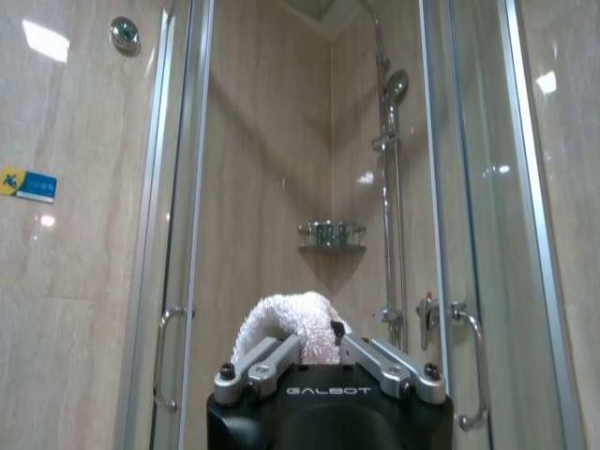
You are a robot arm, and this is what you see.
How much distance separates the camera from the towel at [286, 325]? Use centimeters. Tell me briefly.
About 17.9 centimeters from the camera.
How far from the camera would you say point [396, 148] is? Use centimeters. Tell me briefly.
About 118.0 centimeters from the camera.
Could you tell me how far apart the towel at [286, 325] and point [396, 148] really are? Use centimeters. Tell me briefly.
110.2 centimeters
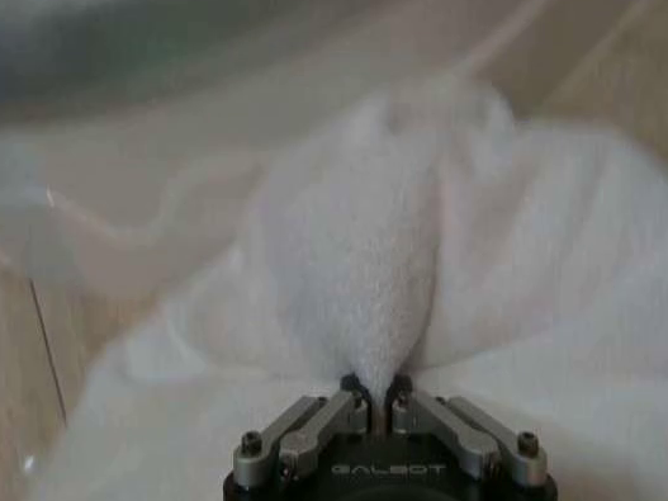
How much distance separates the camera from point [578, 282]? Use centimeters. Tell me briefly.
About 19.4 centimeters from the camera.
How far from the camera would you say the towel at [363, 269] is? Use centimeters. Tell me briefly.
About 20.5 centimeters from the camera.
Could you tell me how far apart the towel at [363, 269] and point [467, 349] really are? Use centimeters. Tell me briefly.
6.0 centimeters
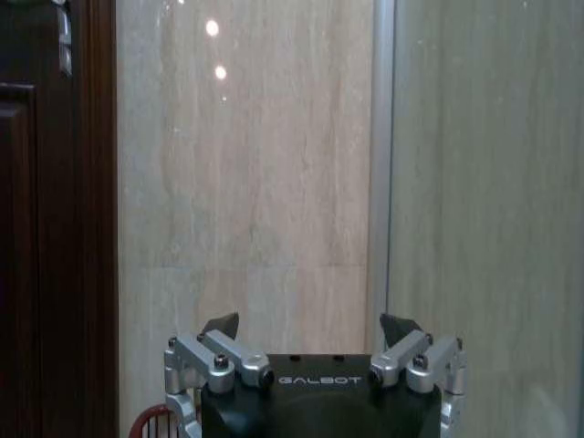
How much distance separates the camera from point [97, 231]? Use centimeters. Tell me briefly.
About 53.4 centimeters from the camera.
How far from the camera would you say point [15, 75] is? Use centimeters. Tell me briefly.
About 57.7 centimeters from the camera.
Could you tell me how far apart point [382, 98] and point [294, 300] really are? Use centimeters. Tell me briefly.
35.5 centimeters
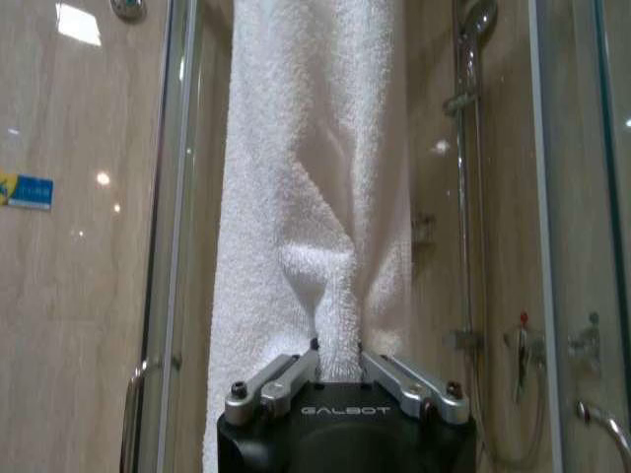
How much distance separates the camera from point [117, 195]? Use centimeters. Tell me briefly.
About 86.3 centimeters from the camera.
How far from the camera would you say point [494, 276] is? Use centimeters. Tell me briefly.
About 85.3 centimeters from the camera.
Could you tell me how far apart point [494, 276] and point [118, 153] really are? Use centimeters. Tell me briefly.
105.2 centimeters
